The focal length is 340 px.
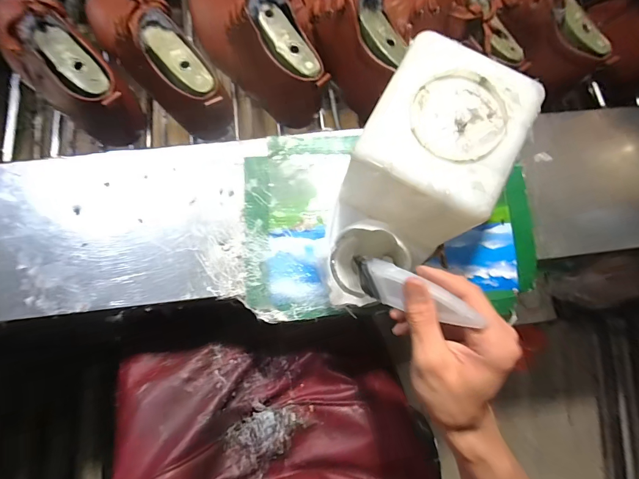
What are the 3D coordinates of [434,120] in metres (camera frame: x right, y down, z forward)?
(0.099, -0.102, 0.291)

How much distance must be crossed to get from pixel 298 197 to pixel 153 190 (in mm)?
192

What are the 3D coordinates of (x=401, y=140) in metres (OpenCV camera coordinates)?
(0.069, -0.084, 0.287)

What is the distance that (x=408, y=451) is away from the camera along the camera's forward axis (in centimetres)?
48.2

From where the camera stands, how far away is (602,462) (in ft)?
3.298

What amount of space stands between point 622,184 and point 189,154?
111.4 centimetres

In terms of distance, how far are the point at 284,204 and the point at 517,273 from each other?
310mm

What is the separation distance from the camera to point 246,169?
17.46 inches

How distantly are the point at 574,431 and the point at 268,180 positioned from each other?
123.0 cm

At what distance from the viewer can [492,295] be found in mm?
430

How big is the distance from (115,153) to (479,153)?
446 millimetres

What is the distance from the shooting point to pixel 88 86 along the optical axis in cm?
40.8

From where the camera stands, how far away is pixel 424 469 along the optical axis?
1.574ft

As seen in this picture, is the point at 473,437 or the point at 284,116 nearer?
the point at 473,437

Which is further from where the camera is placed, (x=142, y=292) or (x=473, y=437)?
(x=142, y=292)

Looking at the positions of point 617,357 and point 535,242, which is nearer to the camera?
point 535,242

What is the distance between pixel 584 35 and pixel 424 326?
18.25 inches

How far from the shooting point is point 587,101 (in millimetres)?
554

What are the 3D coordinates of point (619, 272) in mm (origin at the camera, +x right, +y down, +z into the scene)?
(754, 82, 852)

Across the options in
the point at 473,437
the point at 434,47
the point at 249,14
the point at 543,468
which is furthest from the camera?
the point at 543,468

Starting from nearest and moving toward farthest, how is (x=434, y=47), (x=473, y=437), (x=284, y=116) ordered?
(x=473, y=437)
(x=434, y=47)
(x=284, y=116)

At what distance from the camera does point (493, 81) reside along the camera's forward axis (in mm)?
297

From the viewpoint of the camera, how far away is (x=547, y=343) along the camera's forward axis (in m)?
1.079
